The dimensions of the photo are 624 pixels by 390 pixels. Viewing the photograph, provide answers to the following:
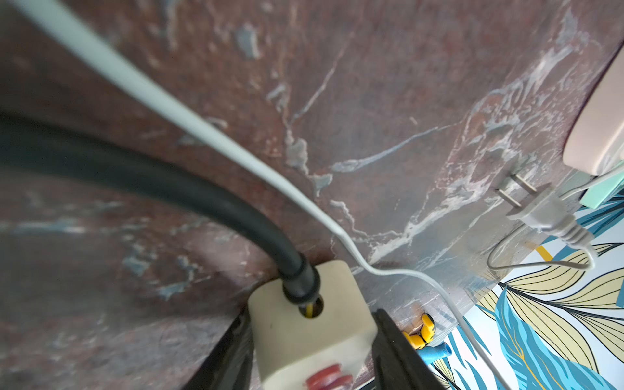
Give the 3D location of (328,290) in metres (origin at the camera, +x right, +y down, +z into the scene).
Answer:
(0.007, 0.036, 0.087)

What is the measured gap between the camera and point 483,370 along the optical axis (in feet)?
2.00

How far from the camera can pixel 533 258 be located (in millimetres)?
526

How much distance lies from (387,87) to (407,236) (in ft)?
0.30

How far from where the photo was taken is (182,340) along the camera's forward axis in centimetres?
8.6

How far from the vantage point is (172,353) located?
0.287 ft

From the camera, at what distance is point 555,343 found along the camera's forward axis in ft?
1.61

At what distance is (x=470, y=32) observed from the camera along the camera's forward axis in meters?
0.06

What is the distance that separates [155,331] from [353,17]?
0.11m

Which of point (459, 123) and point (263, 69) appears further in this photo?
point (459, 123)

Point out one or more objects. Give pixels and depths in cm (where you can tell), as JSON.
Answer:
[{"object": "loose grey plug", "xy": [537, 211], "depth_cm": 13.3}, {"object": "black cord", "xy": [169, 182]}]

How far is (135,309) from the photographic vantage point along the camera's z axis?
0.07 m

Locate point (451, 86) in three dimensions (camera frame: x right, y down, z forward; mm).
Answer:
(47, -34, 73)

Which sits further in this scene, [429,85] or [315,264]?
[315,264]

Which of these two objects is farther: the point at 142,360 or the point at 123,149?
the point at 142,360

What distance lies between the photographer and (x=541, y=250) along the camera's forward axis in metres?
0.52

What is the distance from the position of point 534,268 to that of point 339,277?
2.296 ft
